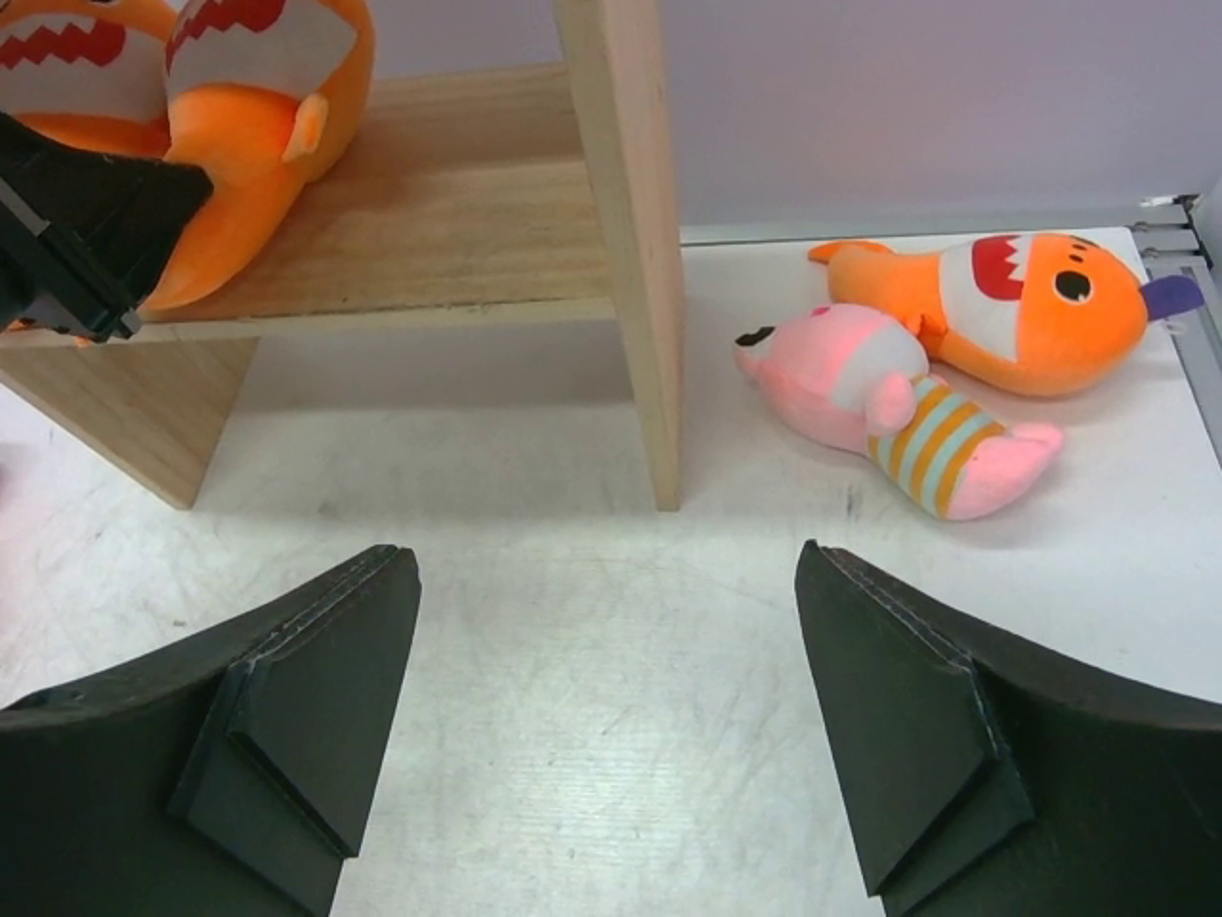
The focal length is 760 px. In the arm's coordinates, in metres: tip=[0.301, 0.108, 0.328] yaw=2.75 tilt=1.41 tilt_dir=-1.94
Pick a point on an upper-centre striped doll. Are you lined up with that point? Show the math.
Upper-centre striped doll: pixel (842, 371)
Spot straight below the gripper: (704, 784)
Error right in the picture ≈ 0.104 m
Error up in the picture ≈ 0.222 m
Picture right, in the arm's axes = (cos(yaw), sin(yaw)) = (cos(2.75), sin(2.75)) = (-0.924, 0.382)
Picture up, in the arm's axes = (-sin(yaw), cos(yaw)) = (-0.382, -0.924)
Move = error right × picture right + error up × picture up = 0.104 × (-0.924, 0.382) + 0.222 × (-0.382, -0.924) = (-0.181, -0.165) m
Goal = tip + move = (0.301, 0.108) + (-0.181, -0.165) = (0.120, -0.057) m
Distance to move = √((-0.181)² + (-0.165)²) = 0.245 m
Lined up (within 0.02 m)? 0.245 ≥ 0.02, so no
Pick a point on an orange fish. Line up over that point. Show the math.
Orange fish: pixel (1037, 314)
Spot straight below the gripper: (704, 784)
Error right in the picture ≈ 0.226 m
Error up in the picture ≈ 0.250 m
Picture right, in the arm's axes = (cos(yaw), sin(yaw)) = (cos(2.75), sin(2.75)) = (-0.924, 0.382)
Picture up, in the arm's axes = (-sin(yaw), cos(yaw)) = (-0.382, -0.924)
Move = error right × picture right + error up × picture up = 0.226 × (-0.924, 0.382) + 0.250 × (-0.382, -0.924) = (-0.304, -0.145) m
Goal = tip + move = (0.301, 0.108) + (-0.304, -0.145) = (-0.003, -0.037) m
Distance to move = √((-0.304)² + (-0.145)²) = 0.337 m
Lined up before the move (within 0.02 m)? 0.337 ≥ 0.02, so no
